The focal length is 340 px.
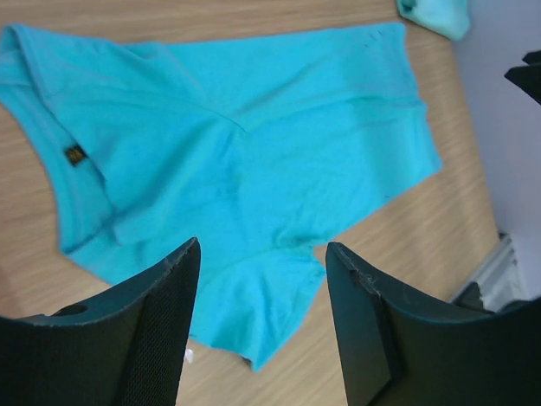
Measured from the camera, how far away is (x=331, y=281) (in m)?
0.14

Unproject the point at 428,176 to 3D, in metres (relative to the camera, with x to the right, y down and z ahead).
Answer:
(0.307, -0.052, 0.655)

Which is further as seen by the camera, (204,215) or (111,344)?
(204,215)

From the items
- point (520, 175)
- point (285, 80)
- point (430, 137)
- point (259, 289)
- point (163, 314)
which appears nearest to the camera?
point (163, 314)

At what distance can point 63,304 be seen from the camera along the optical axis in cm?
31.5

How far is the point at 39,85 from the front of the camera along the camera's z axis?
0.998 feet

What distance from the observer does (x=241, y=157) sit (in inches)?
16.56

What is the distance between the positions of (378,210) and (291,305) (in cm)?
23.2

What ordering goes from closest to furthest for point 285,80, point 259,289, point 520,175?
point 259,289
point 285,80
point 520,175

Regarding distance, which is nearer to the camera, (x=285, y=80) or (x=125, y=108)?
(x=125, y=108)

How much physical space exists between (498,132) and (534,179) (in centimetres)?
13.0

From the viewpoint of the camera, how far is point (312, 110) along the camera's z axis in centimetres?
49.4

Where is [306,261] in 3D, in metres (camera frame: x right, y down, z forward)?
(0.051, 0.082, 0.474)

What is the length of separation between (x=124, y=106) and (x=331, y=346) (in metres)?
0.42

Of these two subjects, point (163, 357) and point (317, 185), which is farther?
point (317, 185)

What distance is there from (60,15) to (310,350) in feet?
1.60

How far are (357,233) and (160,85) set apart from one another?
35.6cm

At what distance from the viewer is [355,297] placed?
0.330 feet

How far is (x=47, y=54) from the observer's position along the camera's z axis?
0.30 metres

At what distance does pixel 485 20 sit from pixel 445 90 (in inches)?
6.84

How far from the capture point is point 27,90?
0.998 ft

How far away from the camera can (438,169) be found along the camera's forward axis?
676 millimetres

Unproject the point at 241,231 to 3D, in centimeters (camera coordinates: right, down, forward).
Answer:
(-3.5, 3.5, 41.9)
